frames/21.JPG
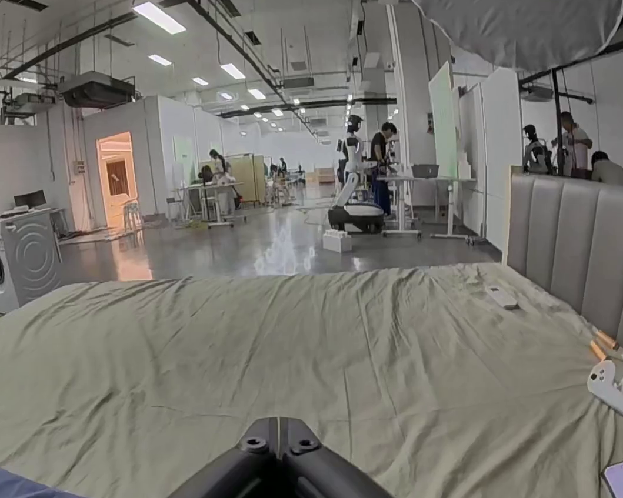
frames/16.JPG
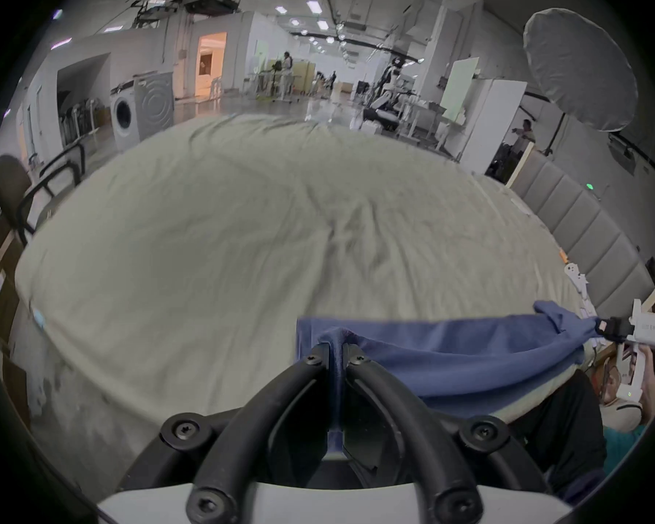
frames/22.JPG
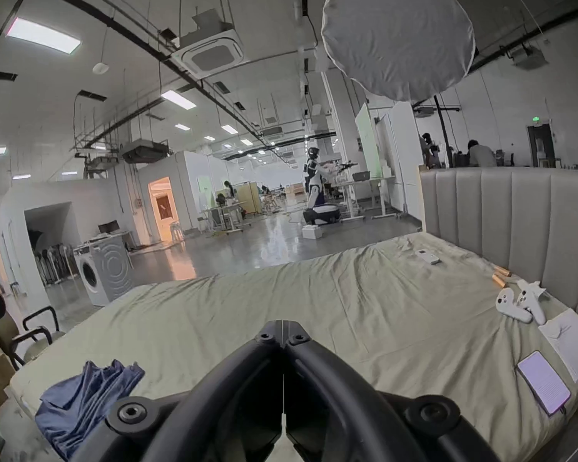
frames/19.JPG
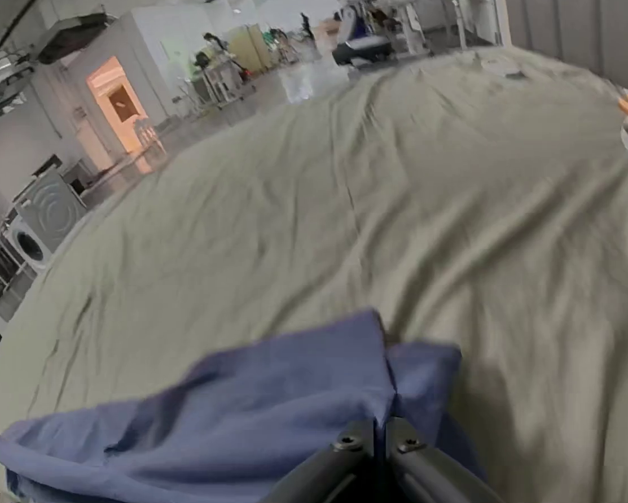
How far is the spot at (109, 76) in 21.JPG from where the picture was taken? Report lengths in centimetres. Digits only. 574.7
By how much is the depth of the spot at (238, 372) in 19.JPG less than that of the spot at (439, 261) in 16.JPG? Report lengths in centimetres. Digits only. 7.6
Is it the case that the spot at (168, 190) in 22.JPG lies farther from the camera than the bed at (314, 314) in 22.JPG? yes
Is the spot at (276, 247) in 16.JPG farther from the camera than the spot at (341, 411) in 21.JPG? no
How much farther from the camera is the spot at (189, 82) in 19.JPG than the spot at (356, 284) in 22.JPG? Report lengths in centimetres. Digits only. 516.9
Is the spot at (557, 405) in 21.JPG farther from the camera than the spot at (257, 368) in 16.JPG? yes
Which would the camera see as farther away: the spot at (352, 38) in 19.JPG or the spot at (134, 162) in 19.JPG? spot at (134, 162) in 19.JPG
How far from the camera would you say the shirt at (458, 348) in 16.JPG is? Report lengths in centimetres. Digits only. 19.9
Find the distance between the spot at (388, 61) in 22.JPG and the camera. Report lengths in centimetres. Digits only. 87.8
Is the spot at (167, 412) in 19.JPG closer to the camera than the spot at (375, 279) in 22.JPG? yes
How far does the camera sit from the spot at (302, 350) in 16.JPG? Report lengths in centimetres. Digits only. 19.3
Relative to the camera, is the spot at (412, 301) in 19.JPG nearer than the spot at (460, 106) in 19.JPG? yes
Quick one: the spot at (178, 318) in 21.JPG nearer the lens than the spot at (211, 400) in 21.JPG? no
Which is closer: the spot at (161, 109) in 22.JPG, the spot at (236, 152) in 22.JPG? spot at (161, 109) in 22.JPG
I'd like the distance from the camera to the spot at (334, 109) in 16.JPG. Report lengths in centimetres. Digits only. 412.4
